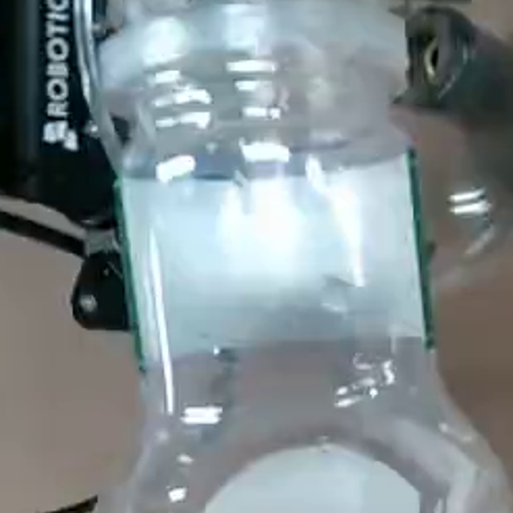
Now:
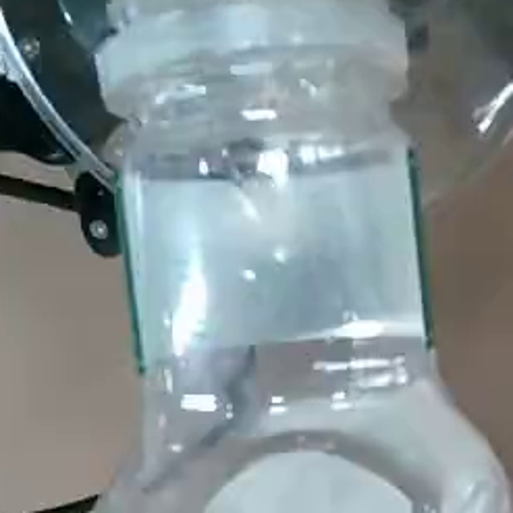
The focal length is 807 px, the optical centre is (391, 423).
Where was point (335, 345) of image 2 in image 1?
moved
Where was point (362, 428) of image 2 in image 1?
moved
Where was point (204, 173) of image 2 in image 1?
moved
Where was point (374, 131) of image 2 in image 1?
moved
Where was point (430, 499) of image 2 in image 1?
moved
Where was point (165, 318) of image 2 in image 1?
moved
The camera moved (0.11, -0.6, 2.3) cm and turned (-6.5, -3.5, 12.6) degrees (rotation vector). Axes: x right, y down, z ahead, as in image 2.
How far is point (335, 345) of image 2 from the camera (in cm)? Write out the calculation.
Match in image 1: it moved, so can't triangulate
Depth ≈ 10.5 cm
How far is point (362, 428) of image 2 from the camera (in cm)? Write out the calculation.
Match in image 1: it moved, so can't triangulate
Depth ≈ 10.4 cm
